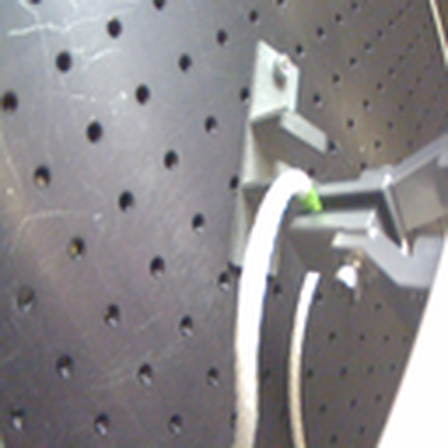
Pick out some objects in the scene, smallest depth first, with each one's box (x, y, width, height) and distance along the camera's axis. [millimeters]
- gray metal bracket: [231, 42, 95, 224]; 163 mm
- metal screw: [273, 52, 17, 32]; 178 mm
- white cable: [287, 273, 31, 175]; 193 mm

